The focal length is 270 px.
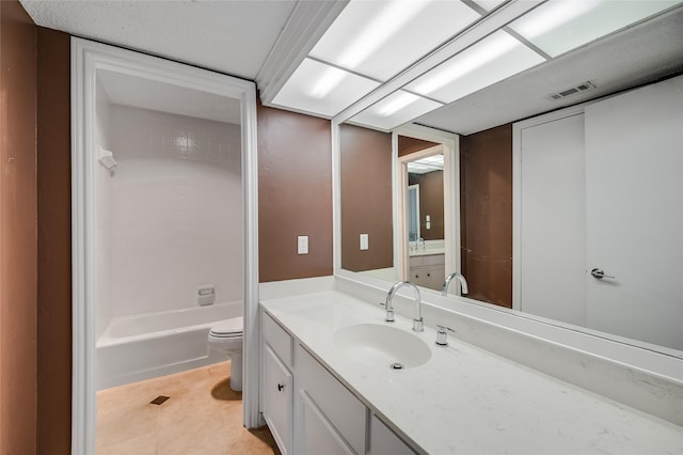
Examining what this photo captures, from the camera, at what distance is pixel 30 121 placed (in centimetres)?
123

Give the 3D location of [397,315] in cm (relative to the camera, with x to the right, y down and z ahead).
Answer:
(29, 46, 142)

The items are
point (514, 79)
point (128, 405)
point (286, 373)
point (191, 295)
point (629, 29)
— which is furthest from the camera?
point (191, 295)

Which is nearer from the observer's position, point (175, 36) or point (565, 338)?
point (565, 338)

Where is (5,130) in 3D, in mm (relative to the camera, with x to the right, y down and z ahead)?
(-1311, -377, 1062)

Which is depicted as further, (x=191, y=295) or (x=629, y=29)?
(x=191, y=295)

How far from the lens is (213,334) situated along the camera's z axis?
6.87ft

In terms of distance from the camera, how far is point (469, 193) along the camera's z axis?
119 centimetres

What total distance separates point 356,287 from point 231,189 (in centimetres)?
204

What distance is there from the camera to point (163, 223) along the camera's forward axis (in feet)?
8.89

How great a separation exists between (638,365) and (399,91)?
1.41 metres

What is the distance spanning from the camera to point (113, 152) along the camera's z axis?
8.20 ft

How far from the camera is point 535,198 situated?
38.6 inches

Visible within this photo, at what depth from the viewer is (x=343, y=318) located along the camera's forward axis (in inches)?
55.1

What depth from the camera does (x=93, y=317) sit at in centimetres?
139

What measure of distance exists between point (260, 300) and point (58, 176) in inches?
47.1

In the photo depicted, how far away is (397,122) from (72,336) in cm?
206

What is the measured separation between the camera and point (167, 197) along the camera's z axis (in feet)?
8.95

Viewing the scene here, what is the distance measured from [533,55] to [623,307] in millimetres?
900

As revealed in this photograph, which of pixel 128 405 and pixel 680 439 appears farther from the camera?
pixel 128 405

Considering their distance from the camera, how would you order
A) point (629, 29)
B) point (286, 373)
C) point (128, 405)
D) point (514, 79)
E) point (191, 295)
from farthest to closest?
1. point (191, 295)
2. point (128, 405)
3. point (286, 373)
4. point (514, 79)
5. point (629, 29)

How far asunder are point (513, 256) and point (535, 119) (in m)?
0.51

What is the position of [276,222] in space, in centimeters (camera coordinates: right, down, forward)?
(-43, -3, 181)
